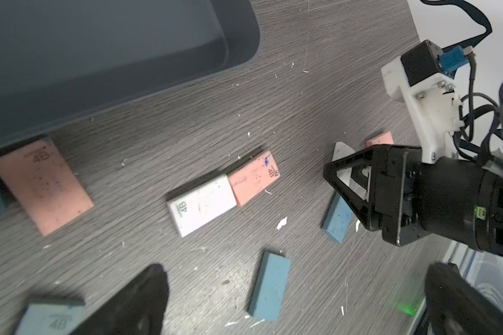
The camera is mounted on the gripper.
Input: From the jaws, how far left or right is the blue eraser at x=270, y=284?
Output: Left by 1.7 centimeters
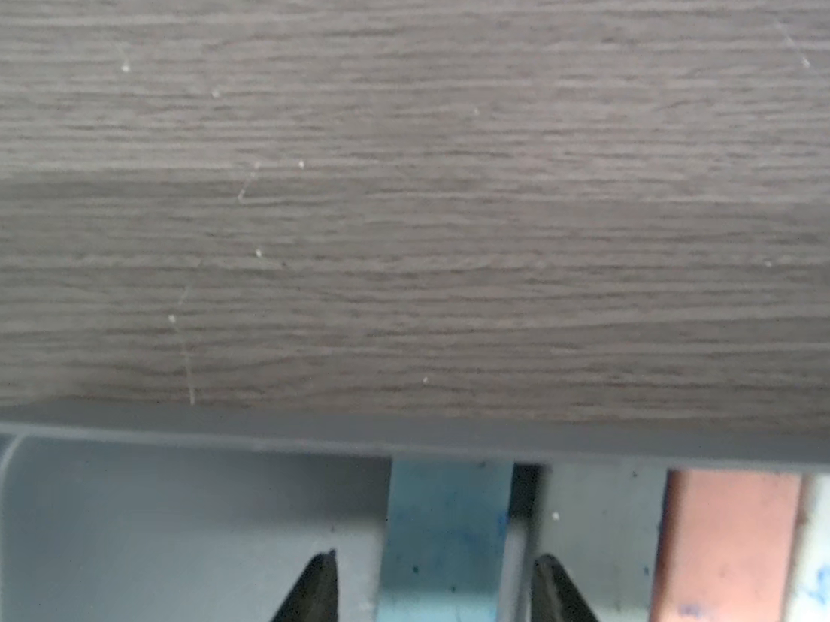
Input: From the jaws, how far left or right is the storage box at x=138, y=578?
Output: Left by 7.0 centimeters
